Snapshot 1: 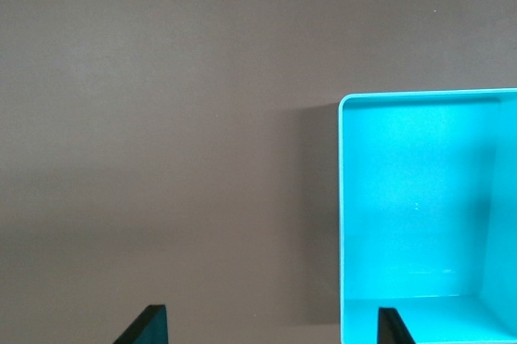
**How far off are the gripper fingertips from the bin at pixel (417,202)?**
0.397 m

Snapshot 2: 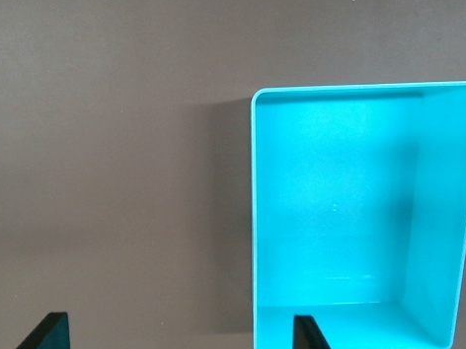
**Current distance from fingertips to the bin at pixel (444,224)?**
0.421 m

